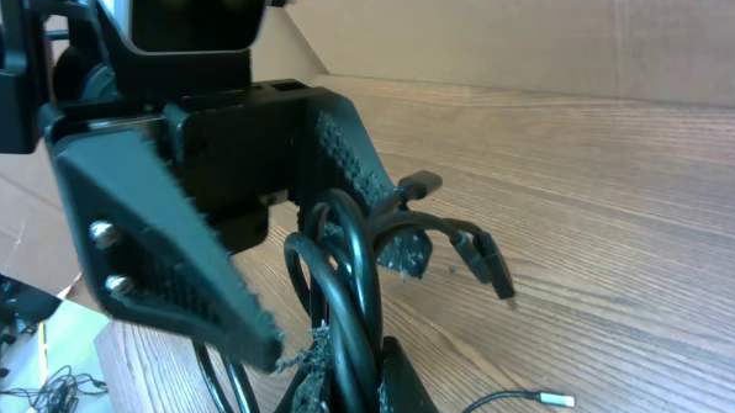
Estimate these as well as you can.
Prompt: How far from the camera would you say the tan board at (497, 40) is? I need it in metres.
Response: The tan board at (497, 40) sits about 0.571 m away.

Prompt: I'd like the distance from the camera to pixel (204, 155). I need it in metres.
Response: Pixel (204, 155) sits about 0.145 m away.

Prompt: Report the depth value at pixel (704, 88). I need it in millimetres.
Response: Its depth is about 440 mm.

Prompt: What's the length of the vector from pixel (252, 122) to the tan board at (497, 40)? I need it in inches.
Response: Estimated: 20.5 in.

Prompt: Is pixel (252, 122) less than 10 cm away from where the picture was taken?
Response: no

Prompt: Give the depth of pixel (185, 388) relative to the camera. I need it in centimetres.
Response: 63.5 cm from the camera.

